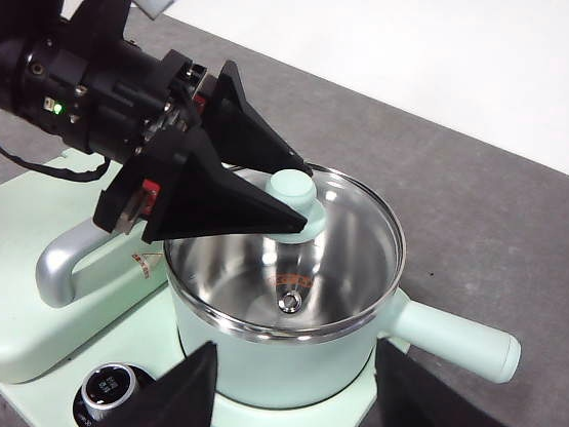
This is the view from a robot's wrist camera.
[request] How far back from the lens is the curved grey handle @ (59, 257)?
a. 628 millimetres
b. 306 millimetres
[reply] b. 306 millimetres
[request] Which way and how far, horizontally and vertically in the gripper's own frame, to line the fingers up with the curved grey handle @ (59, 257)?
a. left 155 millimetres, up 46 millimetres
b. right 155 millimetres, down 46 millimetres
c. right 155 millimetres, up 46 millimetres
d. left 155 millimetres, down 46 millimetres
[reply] d. left 155 millimetres, down 46 millimetres
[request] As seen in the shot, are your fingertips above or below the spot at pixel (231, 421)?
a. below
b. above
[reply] b. above
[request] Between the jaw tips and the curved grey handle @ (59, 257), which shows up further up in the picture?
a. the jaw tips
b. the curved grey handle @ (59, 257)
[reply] b. the curved grey handle @ (59, 257)
